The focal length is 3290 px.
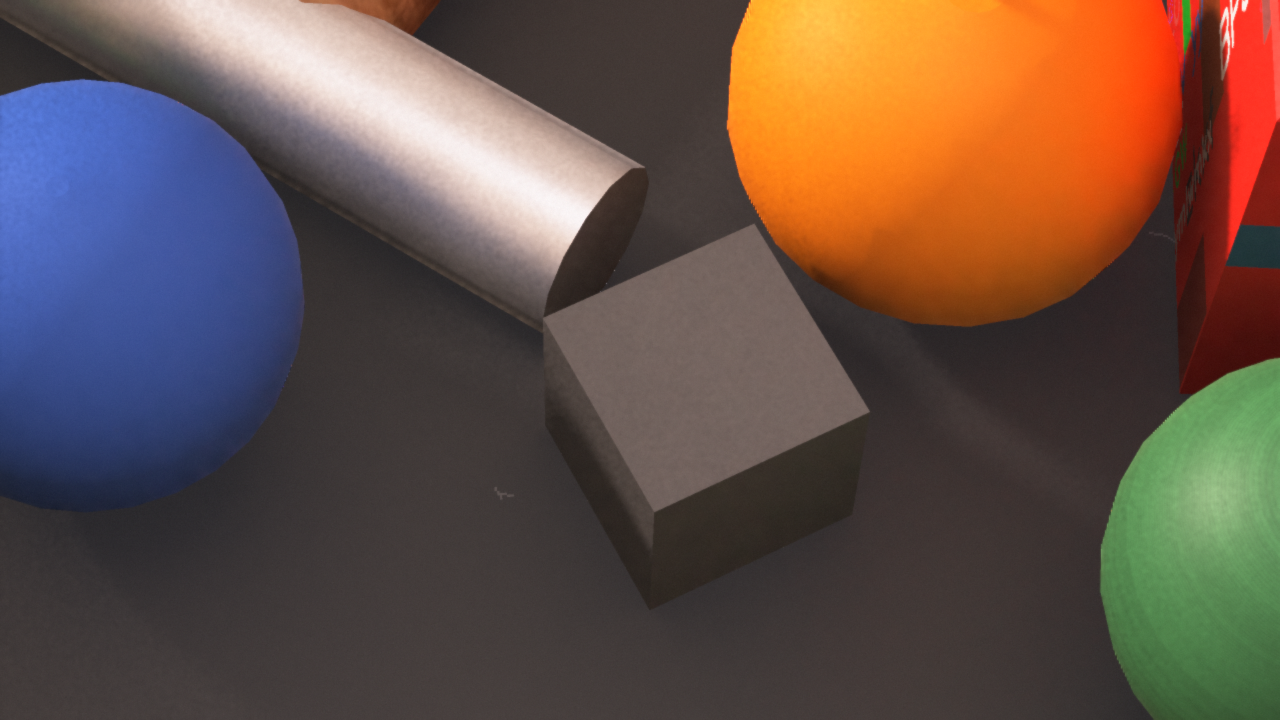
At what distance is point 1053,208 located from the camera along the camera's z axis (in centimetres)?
42.6

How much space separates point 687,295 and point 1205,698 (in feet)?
0.281

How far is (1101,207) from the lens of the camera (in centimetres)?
42.9

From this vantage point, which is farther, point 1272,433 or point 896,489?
point 896,489

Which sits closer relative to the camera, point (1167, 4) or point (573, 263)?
point (573, 263)

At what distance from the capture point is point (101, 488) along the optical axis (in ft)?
1.380

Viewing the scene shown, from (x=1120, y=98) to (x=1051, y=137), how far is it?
0.012m

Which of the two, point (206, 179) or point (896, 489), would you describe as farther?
point (896, 489)

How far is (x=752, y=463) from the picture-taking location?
0.420 metres

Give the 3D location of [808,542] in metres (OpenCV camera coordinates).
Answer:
(0.023, 0.025, 0.450)

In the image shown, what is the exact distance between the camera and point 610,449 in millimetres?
425

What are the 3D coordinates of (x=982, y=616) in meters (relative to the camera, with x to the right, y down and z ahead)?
(0.046, 0.035, 0.445)

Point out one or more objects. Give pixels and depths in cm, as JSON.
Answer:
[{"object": "block", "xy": [703, 415], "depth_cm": 42.3}]

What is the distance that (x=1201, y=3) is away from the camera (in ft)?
1.504

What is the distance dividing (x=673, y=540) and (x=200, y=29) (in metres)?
0.100

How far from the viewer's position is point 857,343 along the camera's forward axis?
0.464 meters

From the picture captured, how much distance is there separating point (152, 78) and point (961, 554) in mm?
131

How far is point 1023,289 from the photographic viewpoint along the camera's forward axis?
1.428ft
